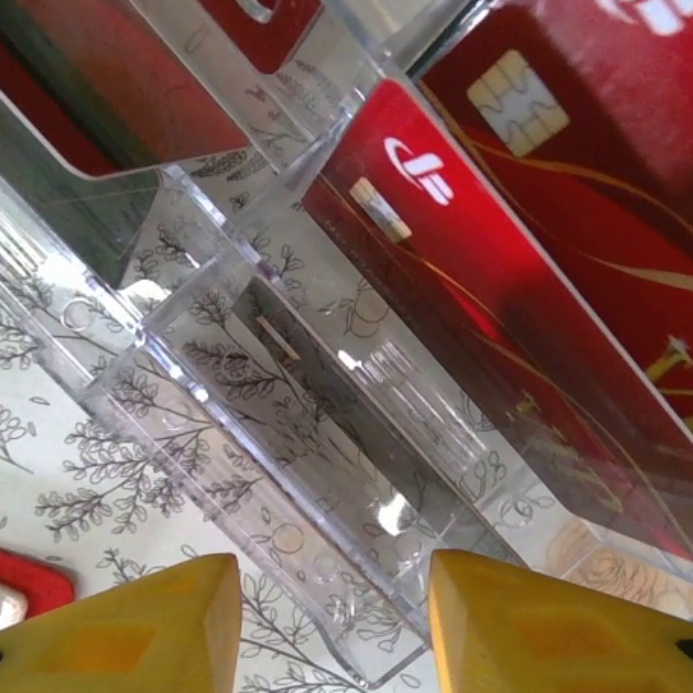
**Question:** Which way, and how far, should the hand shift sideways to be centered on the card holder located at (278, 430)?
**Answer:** 1.4cm to the left

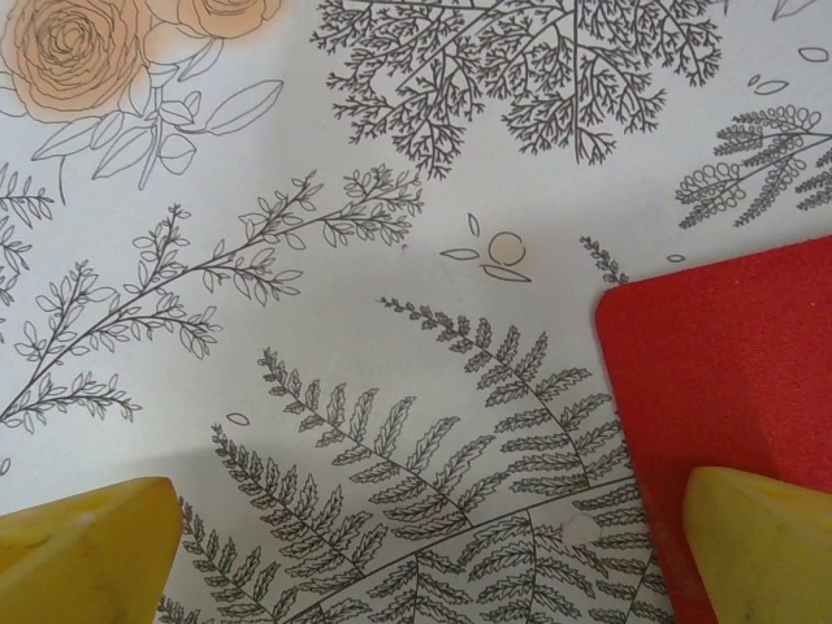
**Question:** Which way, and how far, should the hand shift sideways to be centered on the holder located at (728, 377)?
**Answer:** 5.7cm to the right

